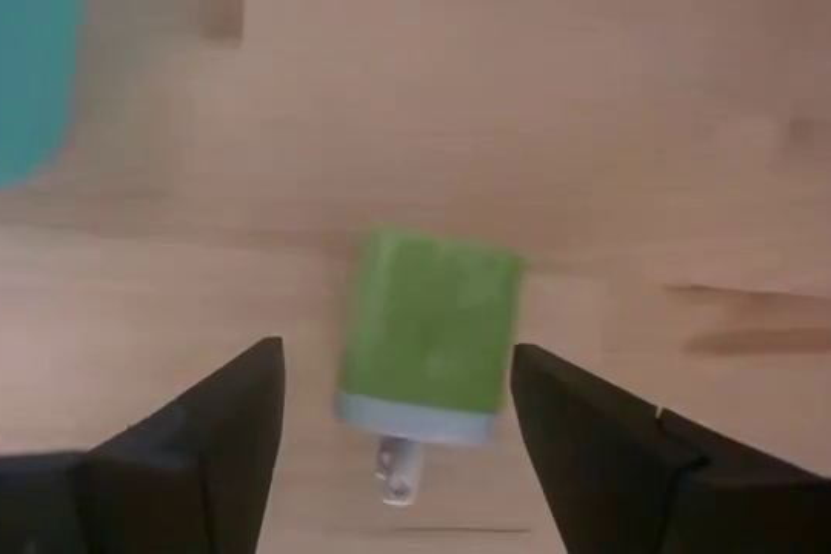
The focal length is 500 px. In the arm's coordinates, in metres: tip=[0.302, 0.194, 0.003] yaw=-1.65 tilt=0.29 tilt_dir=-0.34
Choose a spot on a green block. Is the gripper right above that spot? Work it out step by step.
Green block: at (428, 327)
Spot straight below the gripper: (417, 362)
Gap right in the image: about 0.001 m
Gap up in the image: about 0.009 m
Image right, in the arm's axes = (cos(yaw), sin(yaw)) = (cos(-1.65), sin(-1.65)) = (-0.079, -0.997)
Image up, in the arm's axes = (-sin(yaw), cos(yaw)) = (0.997, -0.079)
Move = gap right * image right + gap up * image up = 0.001 * (-0.079, -0.997) + 0.009 * (0.997, -0.079) = (0.009, -0.002) m
Target = tip + move = (0.302, 0.194) + (0.009, -0.002) = (0.311, 0.192) m
Length of the move = sqrt(0.009^2 + (-0.002)^2) = 0.009 m
Lined up (within 0.02 m)? 0.009 < 0.02, so yes
